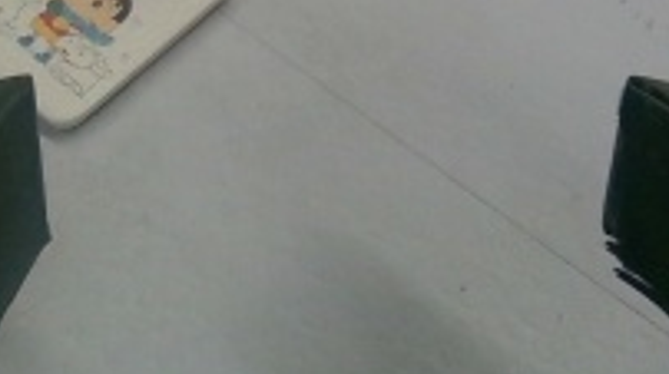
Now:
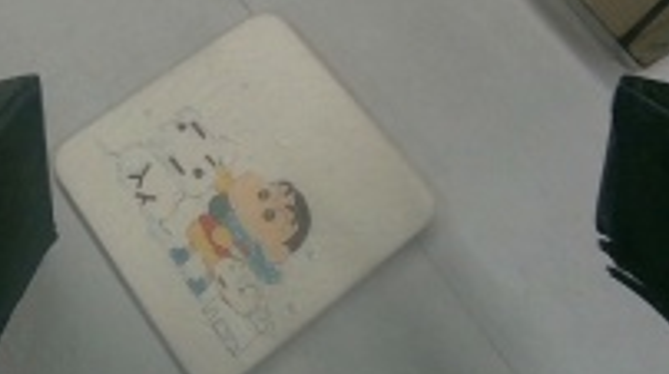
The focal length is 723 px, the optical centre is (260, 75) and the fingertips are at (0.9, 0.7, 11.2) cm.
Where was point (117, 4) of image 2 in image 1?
out of view
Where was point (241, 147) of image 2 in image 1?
out of view
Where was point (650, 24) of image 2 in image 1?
out of view
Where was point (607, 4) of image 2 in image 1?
out of view
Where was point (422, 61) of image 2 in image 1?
out of view
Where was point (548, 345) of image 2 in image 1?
[337, 58]
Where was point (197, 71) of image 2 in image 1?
out of view
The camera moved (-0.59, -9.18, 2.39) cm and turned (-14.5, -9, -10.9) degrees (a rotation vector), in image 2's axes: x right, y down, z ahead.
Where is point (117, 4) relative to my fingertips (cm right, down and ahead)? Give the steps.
Same point in image 1: out of view, so can't triangulate
Depth ~ 16.6 cm
Right of the camera = (x - centre x) * depth / focal length = (117 - 260) * 16.6 / 723 = -3.3 cm
Down from the camera = (y - centre y) * depth / focal length = (4 - 75) * 16.6 / 723 = -1.6 cm
Offset = (right, down, depth) - fingertips = (-3.3, -1.6, 16.6) - (0.9, 0.7, 11.2) = (-4.2, -2.3, 5.4) cm
Between the fingers? no
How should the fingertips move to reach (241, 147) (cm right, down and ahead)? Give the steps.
Same point in image 1: out of view, so can't triangulate
Depth ~ 14.7 cm
Right of the camera = (x - centre x) * depth / focal length = (241 - 260) * 14.7 / 723 = -0.4 cm
Down from the camera = (y - centre y) * depth / focal length = (147 - 75) * 14.7 / 723 = 1.5 cm
Offset = (right, down, depth) - fingertips = (-0.4, 1.5, 14.7) - (0.9, 0.7, 11.2) = (-1.3, 0.8, 3.5) cm
Between the fingers? no
